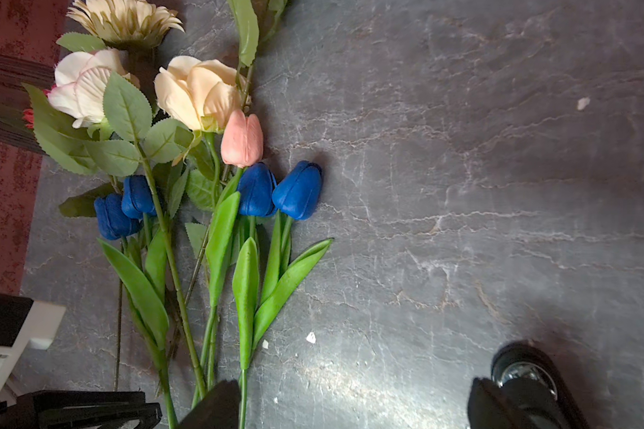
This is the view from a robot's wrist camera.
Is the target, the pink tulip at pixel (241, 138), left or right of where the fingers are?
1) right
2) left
2)

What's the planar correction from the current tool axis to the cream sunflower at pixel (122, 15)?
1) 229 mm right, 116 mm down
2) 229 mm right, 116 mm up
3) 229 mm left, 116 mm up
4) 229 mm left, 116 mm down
3)

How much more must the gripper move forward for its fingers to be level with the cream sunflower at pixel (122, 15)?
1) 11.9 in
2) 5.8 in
1)

